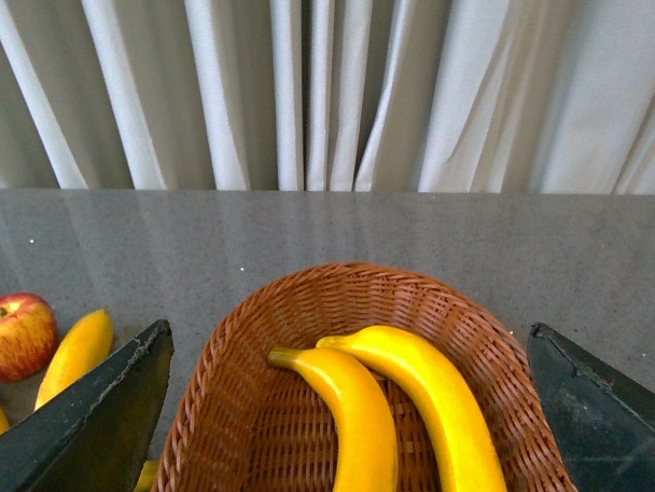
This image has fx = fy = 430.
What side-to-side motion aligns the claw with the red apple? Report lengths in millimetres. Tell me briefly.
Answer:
Should be 261 mm left.
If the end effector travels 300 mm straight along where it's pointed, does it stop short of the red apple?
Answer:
No
